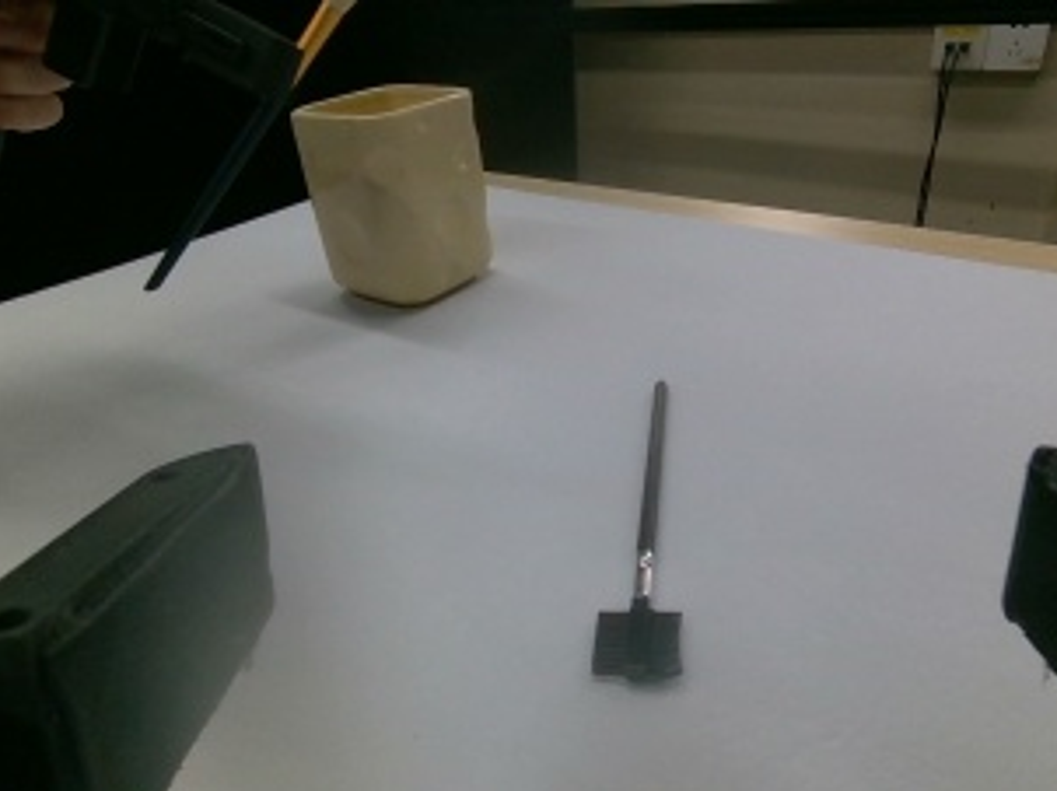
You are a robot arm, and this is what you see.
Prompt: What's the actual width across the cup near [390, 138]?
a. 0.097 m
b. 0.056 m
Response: a. 0.097 m

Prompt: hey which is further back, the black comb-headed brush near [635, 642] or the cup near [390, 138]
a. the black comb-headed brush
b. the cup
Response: b. the cup

